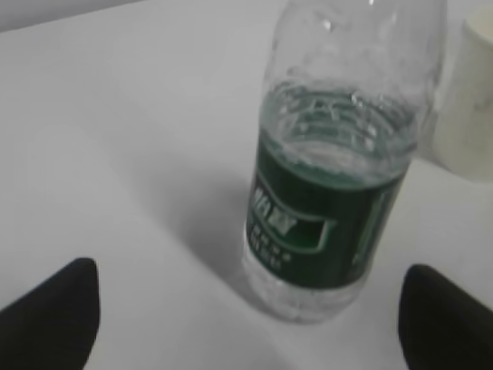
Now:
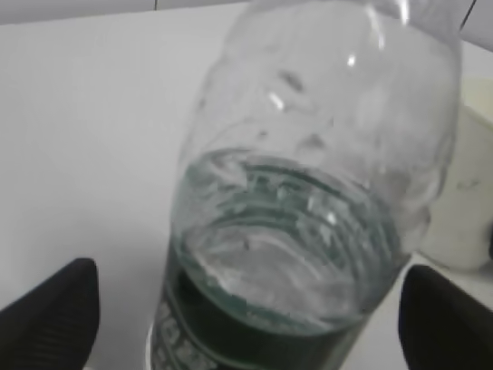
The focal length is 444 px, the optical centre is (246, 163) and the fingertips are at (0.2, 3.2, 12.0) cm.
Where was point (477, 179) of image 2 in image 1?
[488, 98]
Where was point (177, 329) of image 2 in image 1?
[268, 203]
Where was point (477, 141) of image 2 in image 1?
[483, 64]
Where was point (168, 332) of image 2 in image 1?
[261, 209]
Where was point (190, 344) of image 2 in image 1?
[278, 209]
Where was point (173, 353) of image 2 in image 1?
[266, 222]
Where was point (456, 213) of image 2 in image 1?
[475, 131]
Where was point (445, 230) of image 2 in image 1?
[467, 148]
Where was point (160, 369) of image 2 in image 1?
[257, 241]
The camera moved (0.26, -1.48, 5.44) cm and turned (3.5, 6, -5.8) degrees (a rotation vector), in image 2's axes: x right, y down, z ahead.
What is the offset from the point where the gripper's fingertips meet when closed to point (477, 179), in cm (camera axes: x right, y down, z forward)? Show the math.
Same point in image 1: (488, 98)
Lens distortion: small
Corrected for the turn = (488, 98) rotated by (-3.5, -6, 5.8) degrees = (433, 149)
Parallax in x = 433 - 477 = -44 px
Pixels from centre = 433 - 246 = 187 px
Depth = (focal length * move right - pixels from centre * move ahead) / parallax = (444 * 0.26 - 187 * 5.44) / (-44) = (115.44 - 1017.28) / (-44) = -901.84 / (-44) = 20.5 cm
Right of the camera = (x - centre x) * depth / focal length = (477 - 246) * 20.5 / 444 = 10.7 cm
Down from the camera = (y - centre y) * depth / focal length = (179 - 163) * 20.5 / 444 = 0.7 cm
From the fingertips = (right, down, depth) - fingertips = (10.7, 0.7, 20.5) - (0.2, 3.2, 12.0) = (10.5, -2.5, 8.5) cm
Would the fingertips close on that exact spot? no
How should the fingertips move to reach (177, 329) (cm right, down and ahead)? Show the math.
Same point in image 1: (268, 203)
Lens distortion: small
Corrected for the turn = (268, 203) rotated by (-3.5, -6, 5.8) degrees = (216, 230)
Parallax in y = 230 - 329 = -99 px
Pixels from centre = 230 - 163 = 67 px
Depth = (focal length * move down - pixels from centre * move ahead) / parallax = (444 * (-1.48) - 67 * 5.44) / (-99) = (-657.12 - 364.48) / (-99) = -1021.6 / (-99) = 10.3 cm
Right of the camera = (x - centre x) * depth / focal length = (177 - 246) * 10.3 / 444 = -1.6 cm
Down from the camera = (y - centre y) * depth / focal length = (329 - 163) * 10.3 / 444 = 3.9 cm
From the fingertips = (right, down, depth) - fingertips = (-1.6, 3.9, 10.3) - (0.2, 3.2, 12.0) = (-1.8, 0.7, -1.7) cm
Would the fingertips close on that exact spot? yes
